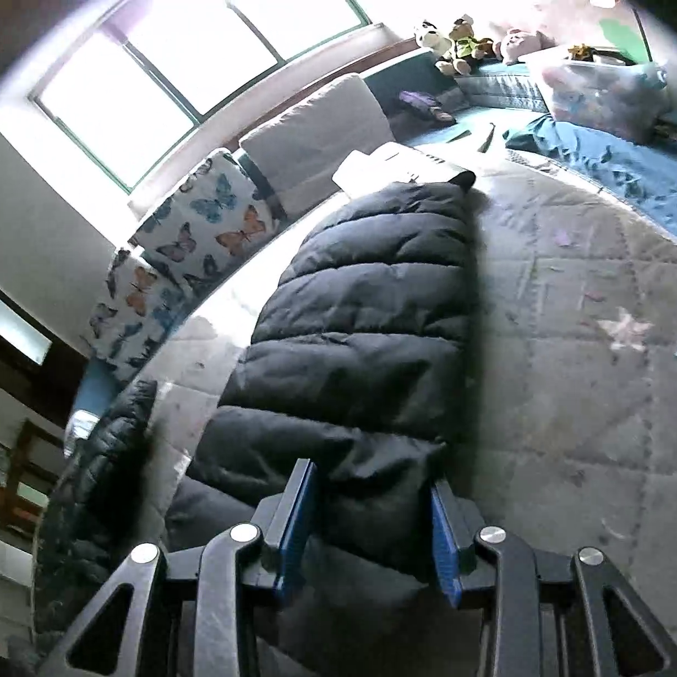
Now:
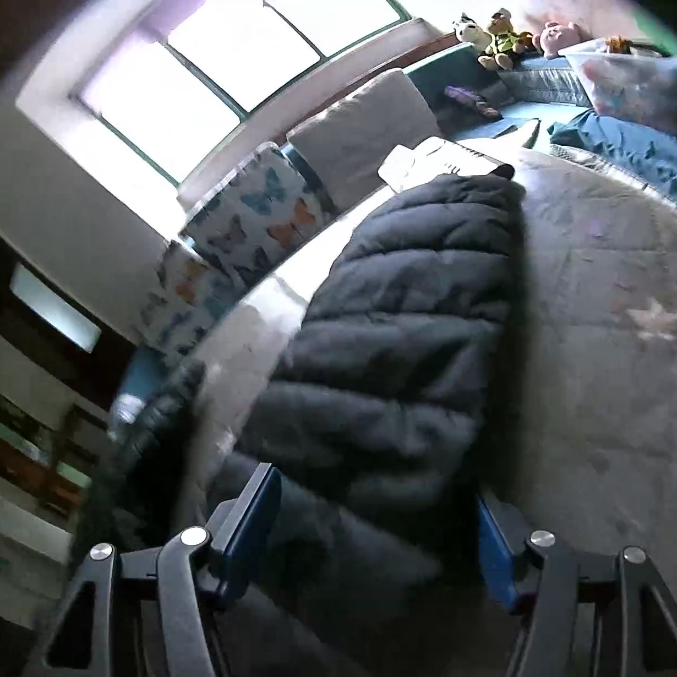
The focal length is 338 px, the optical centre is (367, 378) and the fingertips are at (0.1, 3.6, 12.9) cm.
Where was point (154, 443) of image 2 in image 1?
[108, 466]
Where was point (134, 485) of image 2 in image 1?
[91, 512]
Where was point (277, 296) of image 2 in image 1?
[227, 307]
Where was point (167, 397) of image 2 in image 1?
[119, 419]
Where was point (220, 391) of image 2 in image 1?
[173, 410]
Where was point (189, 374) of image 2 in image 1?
[141, 392]
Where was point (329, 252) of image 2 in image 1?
[279, 262]
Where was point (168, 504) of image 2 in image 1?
[126, 533]
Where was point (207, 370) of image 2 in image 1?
[160, 387]
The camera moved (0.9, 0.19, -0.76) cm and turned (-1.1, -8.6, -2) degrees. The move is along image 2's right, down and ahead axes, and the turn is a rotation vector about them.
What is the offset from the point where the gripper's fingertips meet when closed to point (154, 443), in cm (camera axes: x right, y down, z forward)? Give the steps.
In image 1: (108, 466)
Lens distortion: too large to triangulate
Depth ≈ 24.3 cm
Right of the camera ≈ -18.2 cm
Down from the camera ≈ 5.6 cm
From the fingertips = (right, down, depth) − fingertips = (-18.2, 5.6, 24.3) − (0.1, 3.6, 12.9) = (-18.3, 2.0, 11.4) cm
Is that point where the fingertips would close? no
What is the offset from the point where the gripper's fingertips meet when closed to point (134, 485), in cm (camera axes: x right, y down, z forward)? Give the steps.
In image 1: (91, 512)
Lens distortion: too large to triangulate
Depth ≈ 21.6 cm
Right of the camera ≈ -18.9 cm
Down from the camera ≈ 8.7 cm
From the fingertips = (right, down, depth) − fingertips = (-18.9, 8.7, 21.6) − (0.1, 3.6, 12.9) = (-19.0, 5.1, 8.7) cm
Is that point where the fingertips would close? no
